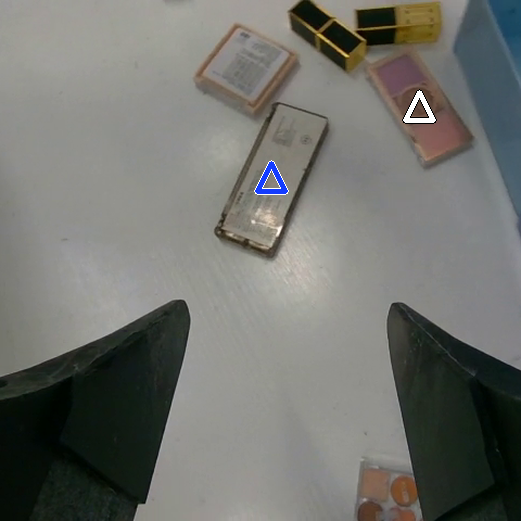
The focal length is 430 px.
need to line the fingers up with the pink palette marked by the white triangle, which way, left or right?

right

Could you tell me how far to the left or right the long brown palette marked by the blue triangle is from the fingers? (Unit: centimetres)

2.1 centimeters left

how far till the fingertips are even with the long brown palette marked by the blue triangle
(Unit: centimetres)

19.6 centimeters

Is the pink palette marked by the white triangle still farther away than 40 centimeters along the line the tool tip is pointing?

no

